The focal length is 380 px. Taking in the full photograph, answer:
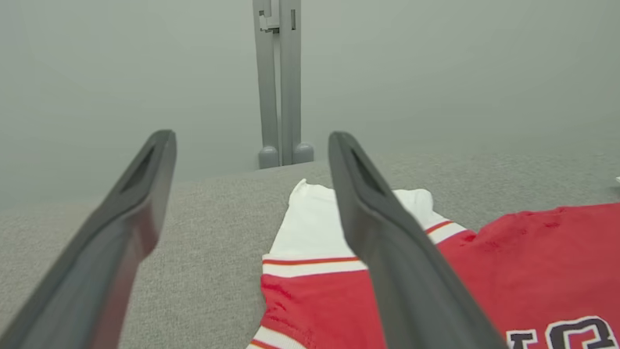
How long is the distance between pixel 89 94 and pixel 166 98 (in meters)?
0.13

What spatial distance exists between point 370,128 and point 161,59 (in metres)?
0.44

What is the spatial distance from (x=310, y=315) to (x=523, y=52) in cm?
80.8

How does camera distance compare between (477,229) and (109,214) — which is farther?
(477,229)

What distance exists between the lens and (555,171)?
1.467 ft

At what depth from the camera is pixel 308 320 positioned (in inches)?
10.25

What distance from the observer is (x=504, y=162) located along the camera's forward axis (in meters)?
0.47

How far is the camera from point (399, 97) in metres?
0.80

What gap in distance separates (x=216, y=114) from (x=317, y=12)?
0.26 m

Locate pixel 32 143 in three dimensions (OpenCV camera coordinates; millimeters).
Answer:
(-493, -50, 608)

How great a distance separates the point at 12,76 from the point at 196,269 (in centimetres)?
51.9

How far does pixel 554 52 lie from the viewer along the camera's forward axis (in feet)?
2.88

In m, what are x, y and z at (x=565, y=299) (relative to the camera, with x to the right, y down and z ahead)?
(0.161, 0.078, 0.284)

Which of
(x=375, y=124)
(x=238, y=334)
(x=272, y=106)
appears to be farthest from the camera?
(x=375, y=124)

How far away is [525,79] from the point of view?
2.906 ft

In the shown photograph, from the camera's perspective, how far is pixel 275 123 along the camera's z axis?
29.58 inches

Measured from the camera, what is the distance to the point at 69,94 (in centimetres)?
58.8

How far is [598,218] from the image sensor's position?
36.3 centimetres

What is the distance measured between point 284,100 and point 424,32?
0.965 feet

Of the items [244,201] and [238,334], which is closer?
[238,334]

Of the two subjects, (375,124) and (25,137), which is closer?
(25,137)

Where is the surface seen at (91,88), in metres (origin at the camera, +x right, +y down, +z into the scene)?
(-0.374, -0.145, 0.597)

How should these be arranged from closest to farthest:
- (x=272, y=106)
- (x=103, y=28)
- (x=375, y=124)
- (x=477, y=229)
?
(x=477, y=229), (x=103, y=28), (x=272, y=106), (x=375, y=124)
